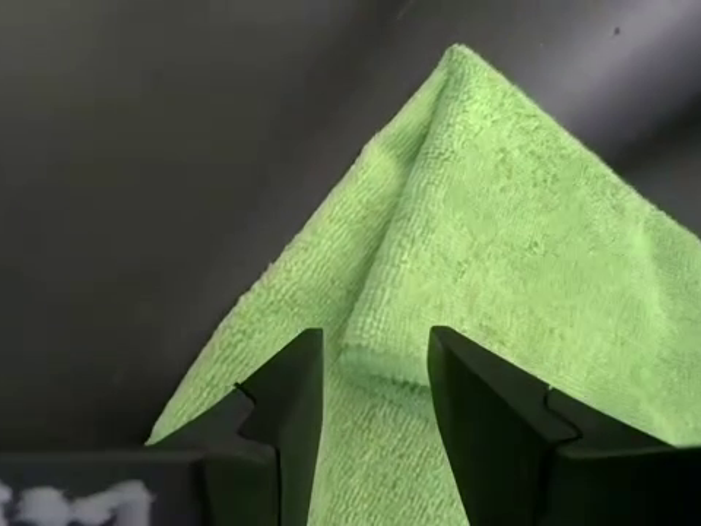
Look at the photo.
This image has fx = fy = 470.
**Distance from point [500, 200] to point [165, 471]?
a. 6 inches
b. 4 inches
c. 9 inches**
a

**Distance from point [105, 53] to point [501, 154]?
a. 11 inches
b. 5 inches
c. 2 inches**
b

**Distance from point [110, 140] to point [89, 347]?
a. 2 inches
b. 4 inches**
a

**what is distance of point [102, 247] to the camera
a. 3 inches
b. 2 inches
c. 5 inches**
c

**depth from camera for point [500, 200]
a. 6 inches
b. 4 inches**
a

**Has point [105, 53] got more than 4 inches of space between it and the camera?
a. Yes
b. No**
a

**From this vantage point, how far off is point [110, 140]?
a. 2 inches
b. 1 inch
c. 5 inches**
c

